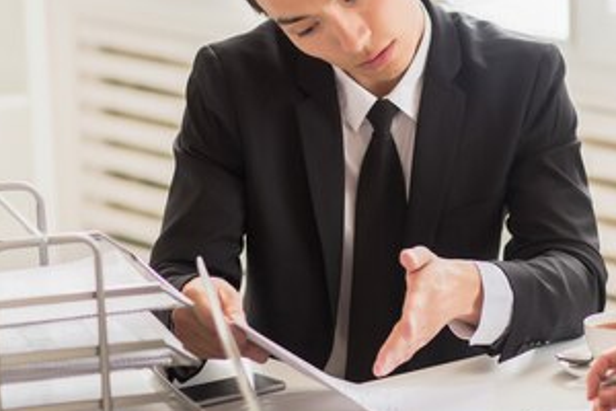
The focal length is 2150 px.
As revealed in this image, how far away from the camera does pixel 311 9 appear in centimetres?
237

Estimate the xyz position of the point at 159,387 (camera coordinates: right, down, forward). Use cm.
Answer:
(-14, 17, 207)

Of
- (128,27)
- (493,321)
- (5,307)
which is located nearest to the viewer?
(5,307)

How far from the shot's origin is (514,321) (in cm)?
229

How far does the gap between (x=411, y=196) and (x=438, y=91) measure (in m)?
0.13

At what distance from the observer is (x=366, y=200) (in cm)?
250

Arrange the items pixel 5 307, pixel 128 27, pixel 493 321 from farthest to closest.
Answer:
pixel 128 27, pixel 493 321, pixel 5 307

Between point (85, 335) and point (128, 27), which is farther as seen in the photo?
point (128, 27)

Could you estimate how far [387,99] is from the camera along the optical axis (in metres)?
2.49

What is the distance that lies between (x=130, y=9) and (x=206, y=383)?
2740 millimetres

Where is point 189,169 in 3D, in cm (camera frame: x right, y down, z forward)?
(-14, -4, 254)

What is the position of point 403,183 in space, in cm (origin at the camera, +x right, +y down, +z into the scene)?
(11, -3, 250)

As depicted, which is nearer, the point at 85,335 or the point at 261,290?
the point at 85,335

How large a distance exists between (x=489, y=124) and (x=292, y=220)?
258 millimetres

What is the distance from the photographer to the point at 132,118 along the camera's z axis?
16.4 ft

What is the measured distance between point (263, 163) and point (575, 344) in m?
0.43

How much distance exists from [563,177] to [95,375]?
2.34 feet

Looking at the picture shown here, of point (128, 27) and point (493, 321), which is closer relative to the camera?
point (493, 321)

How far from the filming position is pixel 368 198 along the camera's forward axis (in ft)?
8.19

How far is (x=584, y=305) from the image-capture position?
2.41 meters

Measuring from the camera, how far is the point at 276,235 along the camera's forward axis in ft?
8.32

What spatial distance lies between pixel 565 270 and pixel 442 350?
215mm

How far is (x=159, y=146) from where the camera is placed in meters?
4.92
